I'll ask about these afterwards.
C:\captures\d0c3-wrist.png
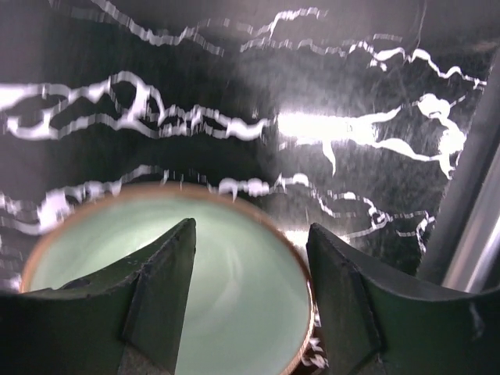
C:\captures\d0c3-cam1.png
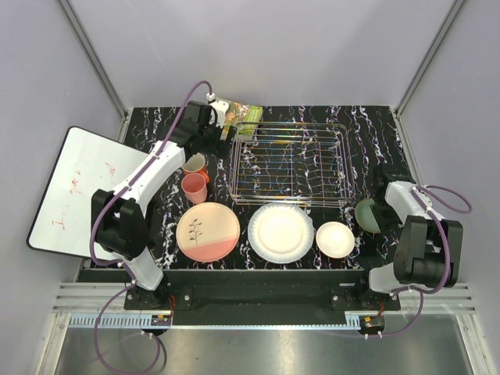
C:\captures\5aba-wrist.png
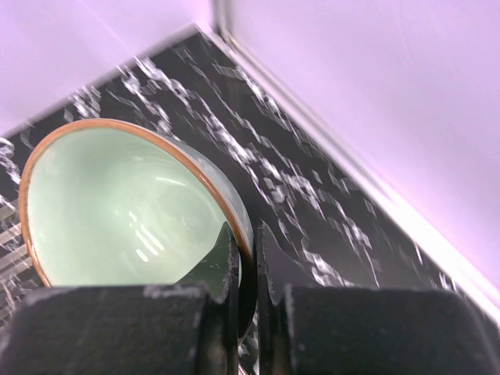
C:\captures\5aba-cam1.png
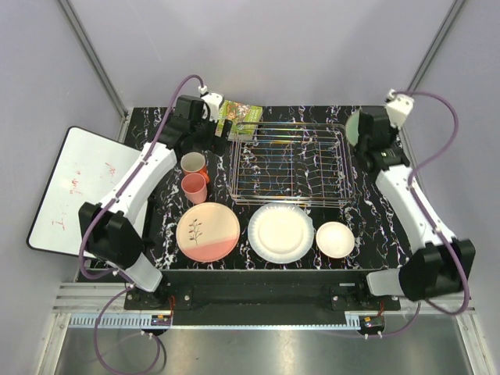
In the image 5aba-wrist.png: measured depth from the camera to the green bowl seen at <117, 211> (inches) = 7
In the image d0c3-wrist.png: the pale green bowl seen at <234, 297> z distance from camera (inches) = 7
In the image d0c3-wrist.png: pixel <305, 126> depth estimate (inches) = 7
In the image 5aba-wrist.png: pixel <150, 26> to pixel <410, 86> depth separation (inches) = 6
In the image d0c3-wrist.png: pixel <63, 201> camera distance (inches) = 7
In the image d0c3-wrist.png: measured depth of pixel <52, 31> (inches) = 6
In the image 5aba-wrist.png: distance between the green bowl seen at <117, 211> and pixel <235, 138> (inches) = 12
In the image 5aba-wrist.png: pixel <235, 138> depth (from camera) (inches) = 19
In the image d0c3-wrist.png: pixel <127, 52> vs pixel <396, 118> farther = pixel <396, 118>
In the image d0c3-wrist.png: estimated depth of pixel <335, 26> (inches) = 6
